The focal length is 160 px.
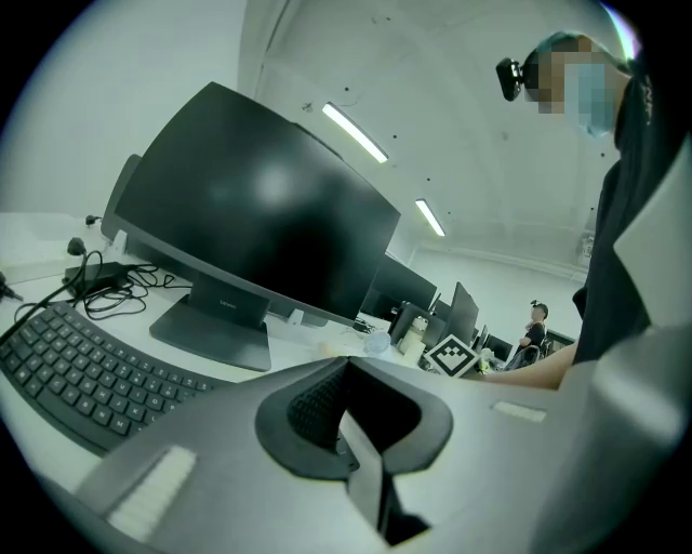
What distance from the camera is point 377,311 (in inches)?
40.00

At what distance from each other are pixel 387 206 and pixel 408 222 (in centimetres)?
459.2

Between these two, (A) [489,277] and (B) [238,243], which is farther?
(A) [489,277]

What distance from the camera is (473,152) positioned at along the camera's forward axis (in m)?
1.785

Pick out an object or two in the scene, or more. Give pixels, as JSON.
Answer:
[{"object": "keyboard", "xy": [76, 373]}]

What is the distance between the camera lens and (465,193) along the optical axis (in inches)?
102.37

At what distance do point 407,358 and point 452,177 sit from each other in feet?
10.872

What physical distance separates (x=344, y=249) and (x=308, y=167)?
0.177 m

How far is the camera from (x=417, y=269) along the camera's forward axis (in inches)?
176.29

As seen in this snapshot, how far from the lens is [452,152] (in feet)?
6.552

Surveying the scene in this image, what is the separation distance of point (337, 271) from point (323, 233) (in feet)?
0.271

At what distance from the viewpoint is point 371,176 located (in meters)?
3.418

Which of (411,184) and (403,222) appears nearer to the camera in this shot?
(411,184)

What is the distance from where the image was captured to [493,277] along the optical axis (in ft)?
10.055

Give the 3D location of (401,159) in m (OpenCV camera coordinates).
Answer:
(1.068, -2.216, 2.650)

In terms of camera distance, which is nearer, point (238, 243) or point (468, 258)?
point (238, 243)

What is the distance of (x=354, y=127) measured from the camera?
1.836 m

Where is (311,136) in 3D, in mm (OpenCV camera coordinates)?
(-67, -274, 262)
